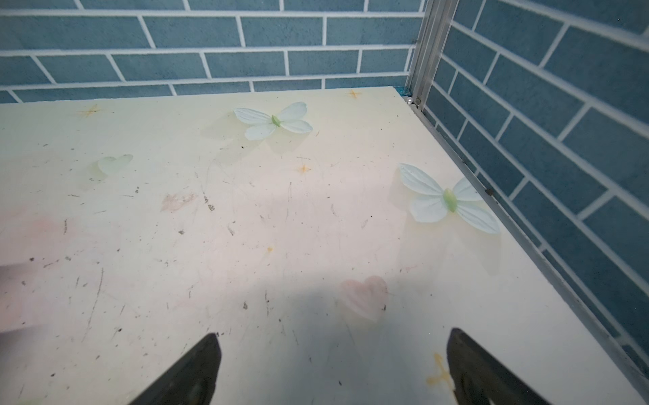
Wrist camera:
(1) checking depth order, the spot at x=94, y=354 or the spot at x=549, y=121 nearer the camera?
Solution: The spot at x=94, y=354
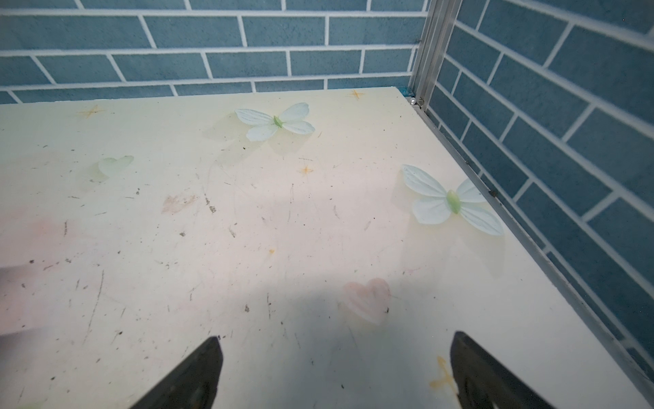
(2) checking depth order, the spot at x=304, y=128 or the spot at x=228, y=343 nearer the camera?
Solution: The spot at x=228, y=343
